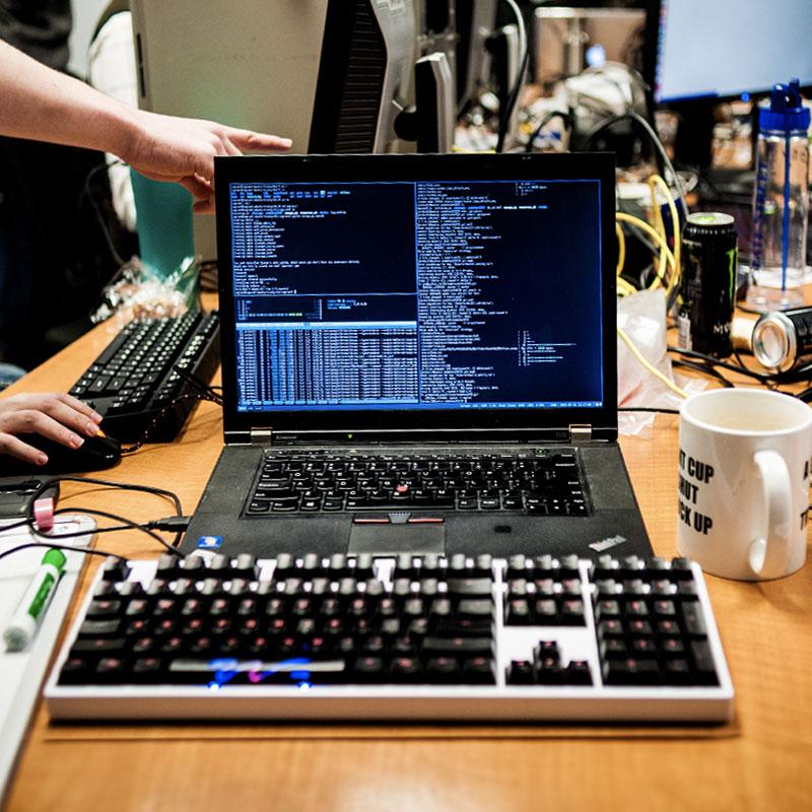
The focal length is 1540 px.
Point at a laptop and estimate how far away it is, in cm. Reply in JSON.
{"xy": [418, 357], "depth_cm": 139.6}
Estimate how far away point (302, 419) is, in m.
1.41
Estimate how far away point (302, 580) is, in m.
1.18
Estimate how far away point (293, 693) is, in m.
1.09
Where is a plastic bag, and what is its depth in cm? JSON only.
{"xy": [654, 350], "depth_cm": 155.9}
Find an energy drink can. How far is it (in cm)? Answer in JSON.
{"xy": [707, 283], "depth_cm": 162.7}
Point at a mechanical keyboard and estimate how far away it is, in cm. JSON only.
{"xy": [396, 643], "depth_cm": 111.4}
